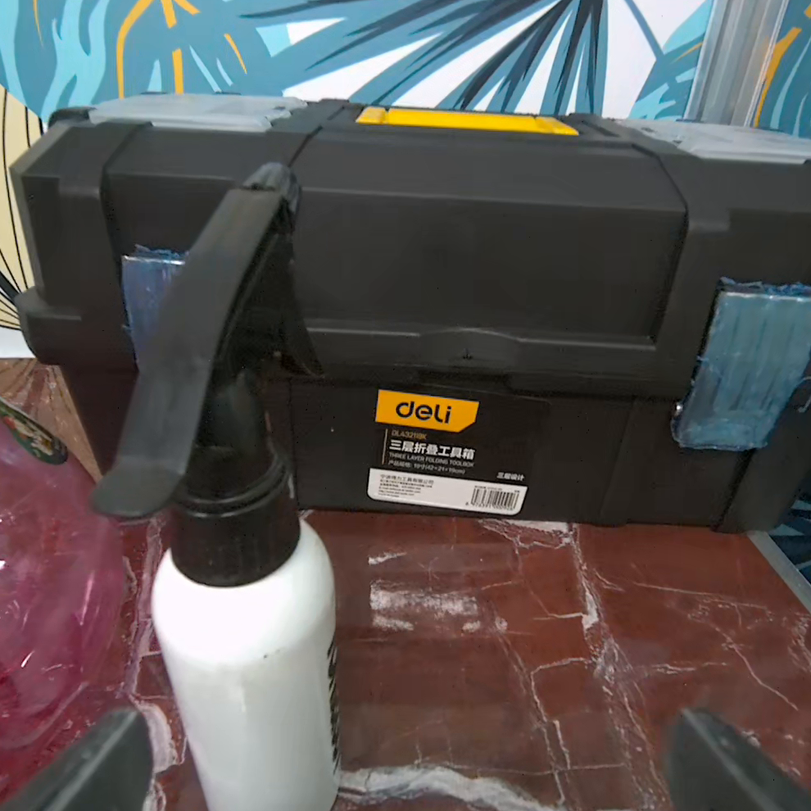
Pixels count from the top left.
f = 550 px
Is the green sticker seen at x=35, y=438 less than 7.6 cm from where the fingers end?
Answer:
No.
